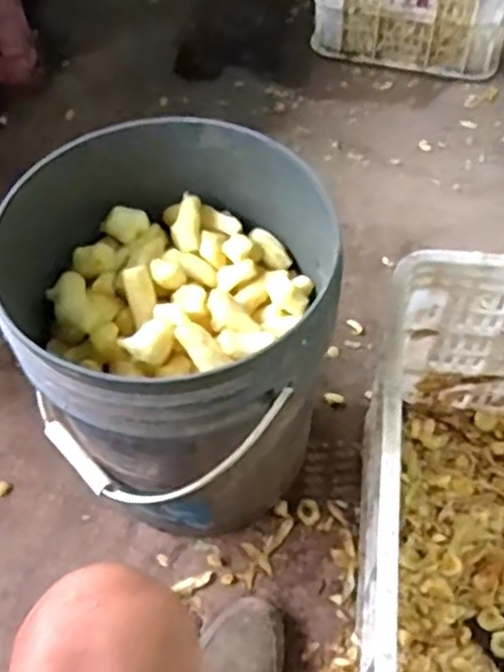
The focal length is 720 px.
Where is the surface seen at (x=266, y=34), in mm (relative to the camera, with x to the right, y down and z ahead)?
(29, -591, 1467)

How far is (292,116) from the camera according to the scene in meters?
1.27

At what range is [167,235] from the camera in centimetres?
77.8

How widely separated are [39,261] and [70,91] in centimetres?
75.3

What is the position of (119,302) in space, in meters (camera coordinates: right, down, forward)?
(-0.135, -0.032, 0.738)

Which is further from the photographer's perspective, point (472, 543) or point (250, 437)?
point (472, 543)

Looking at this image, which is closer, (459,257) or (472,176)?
(459,257)

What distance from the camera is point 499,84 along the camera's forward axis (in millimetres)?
1373

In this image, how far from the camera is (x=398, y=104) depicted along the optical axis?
4.401 ft

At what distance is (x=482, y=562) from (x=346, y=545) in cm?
15.5

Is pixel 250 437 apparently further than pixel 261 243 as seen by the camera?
No

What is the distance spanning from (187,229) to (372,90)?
29.60 inches

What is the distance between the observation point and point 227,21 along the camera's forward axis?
1.48 meters

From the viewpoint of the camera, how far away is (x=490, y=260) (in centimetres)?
71.8

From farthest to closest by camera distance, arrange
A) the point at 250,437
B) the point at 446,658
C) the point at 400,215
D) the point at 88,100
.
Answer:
the point at 88,100, the point at 400,215, the point at 446,658, the point at 250,437

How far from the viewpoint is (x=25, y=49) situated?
136.7 centimetres

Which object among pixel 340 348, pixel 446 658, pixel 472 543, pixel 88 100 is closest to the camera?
pixel 446 658

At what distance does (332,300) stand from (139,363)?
0.19 m

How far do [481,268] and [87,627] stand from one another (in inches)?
21.22

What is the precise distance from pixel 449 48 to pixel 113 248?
880 mm

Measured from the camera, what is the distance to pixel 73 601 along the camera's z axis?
33.0cm

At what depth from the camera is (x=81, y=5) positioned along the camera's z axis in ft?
4.97

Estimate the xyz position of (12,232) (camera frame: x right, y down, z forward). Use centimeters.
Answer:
(-21.7, -9.3, 66.3)
